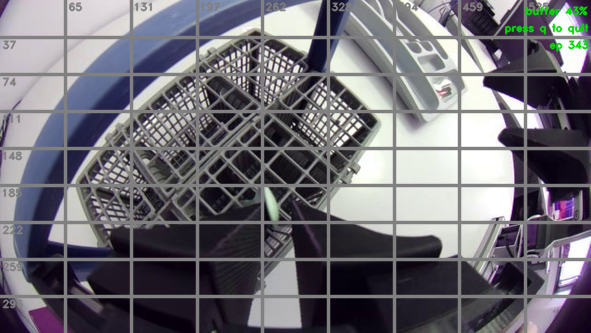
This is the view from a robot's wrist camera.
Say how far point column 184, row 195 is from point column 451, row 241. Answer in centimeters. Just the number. 40.5
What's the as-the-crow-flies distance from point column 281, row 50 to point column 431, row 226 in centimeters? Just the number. 33.1
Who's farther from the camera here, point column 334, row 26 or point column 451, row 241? point column 451, row 241
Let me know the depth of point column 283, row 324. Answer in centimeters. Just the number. 19.0
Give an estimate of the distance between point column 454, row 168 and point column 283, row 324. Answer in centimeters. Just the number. 39.4
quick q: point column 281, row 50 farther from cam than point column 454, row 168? no
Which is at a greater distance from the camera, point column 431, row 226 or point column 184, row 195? point column 431, row 226
